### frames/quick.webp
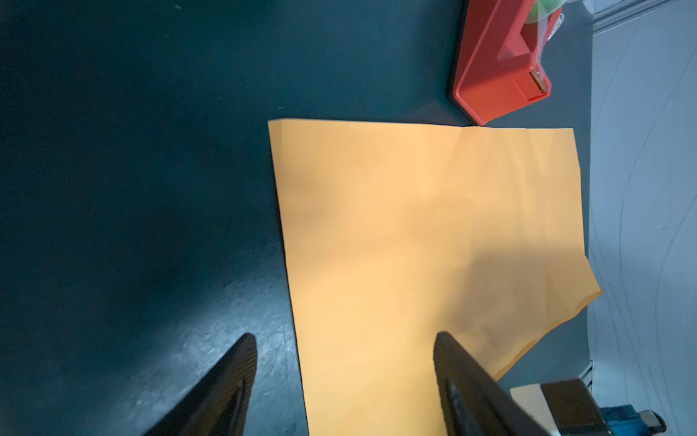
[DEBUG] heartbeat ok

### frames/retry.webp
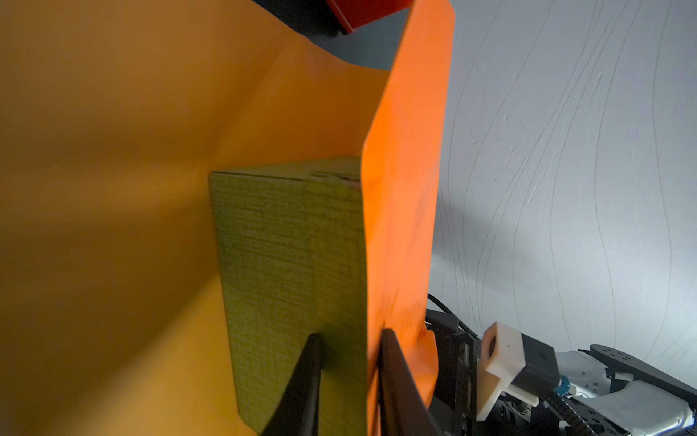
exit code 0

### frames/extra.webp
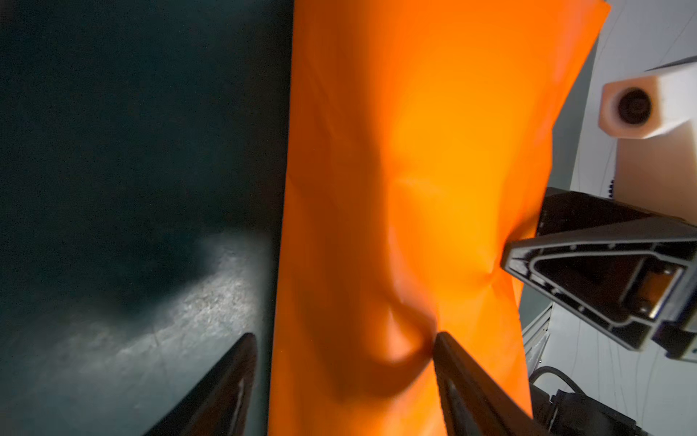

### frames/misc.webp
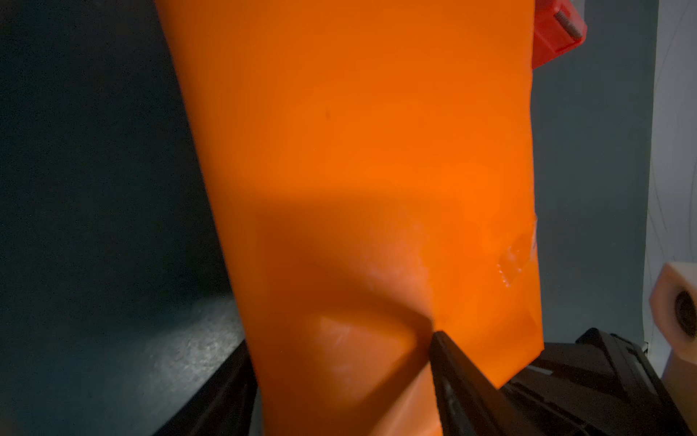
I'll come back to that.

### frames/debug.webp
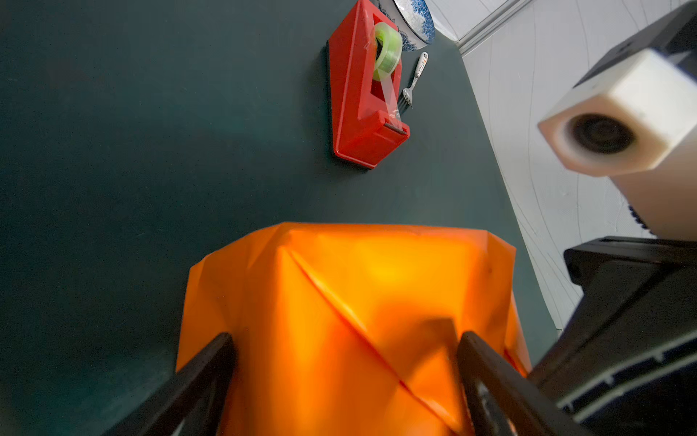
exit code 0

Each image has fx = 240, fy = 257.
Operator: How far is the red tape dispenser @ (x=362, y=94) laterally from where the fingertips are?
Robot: right: 20 mm
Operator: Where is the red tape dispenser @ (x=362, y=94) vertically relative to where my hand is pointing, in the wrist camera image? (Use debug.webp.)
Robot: up: 75 mm
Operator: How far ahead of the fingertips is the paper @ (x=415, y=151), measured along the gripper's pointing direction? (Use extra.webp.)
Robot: 14 mm
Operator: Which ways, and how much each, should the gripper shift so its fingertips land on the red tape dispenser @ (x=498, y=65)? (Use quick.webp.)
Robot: right: 129 mm / up: 98 mm / forward: 166 mm
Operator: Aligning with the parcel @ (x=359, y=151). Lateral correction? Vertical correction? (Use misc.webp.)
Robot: right: 5 mm / up: 71 mm
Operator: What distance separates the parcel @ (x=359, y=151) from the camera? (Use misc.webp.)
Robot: 65 mm
